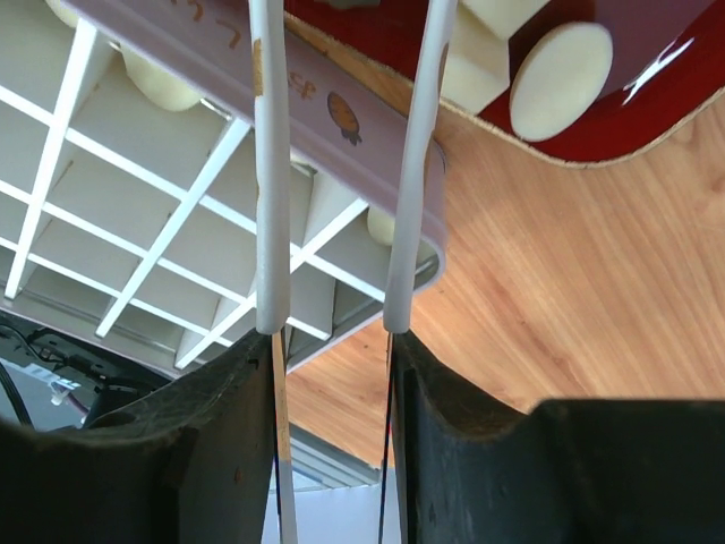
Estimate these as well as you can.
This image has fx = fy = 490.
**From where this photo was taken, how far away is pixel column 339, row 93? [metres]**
0.174

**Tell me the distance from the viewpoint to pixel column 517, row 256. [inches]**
10.1

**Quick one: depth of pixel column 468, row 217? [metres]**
0.238

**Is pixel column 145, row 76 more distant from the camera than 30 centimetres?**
No

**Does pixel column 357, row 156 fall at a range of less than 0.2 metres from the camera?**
Yes

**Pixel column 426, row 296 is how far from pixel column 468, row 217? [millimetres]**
69

